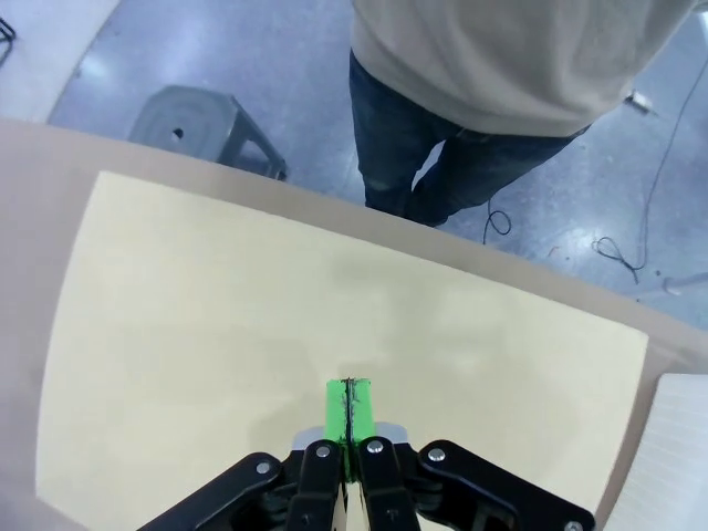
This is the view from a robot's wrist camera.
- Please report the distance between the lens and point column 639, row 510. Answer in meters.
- Roughly 0.251 m.
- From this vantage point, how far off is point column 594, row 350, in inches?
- 7.2 in.
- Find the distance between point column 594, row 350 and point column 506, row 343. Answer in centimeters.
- About 5.3 cm, straight-line.
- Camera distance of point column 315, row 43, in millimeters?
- The depth is 1351 mm.
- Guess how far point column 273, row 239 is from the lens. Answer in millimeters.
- I'd say 189 mm.
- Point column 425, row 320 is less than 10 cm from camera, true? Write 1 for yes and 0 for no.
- 0
